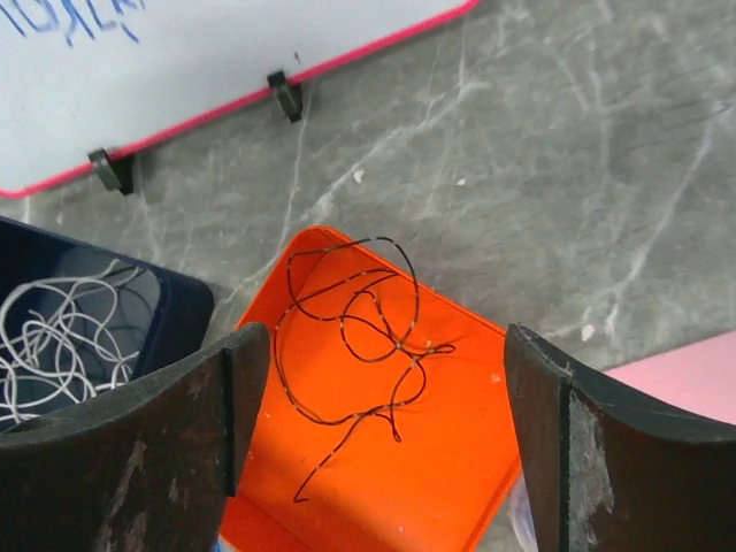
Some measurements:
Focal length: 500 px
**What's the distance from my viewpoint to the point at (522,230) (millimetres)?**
336 millimetres

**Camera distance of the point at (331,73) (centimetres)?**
39.8 centimetres

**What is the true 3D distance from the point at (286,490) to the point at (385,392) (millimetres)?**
93 millimetres

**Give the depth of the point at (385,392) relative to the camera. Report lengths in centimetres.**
33.5 centimetres

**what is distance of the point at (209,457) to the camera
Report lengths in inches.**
4.2 inches

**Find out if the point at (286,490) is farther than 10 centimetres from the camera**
Yes

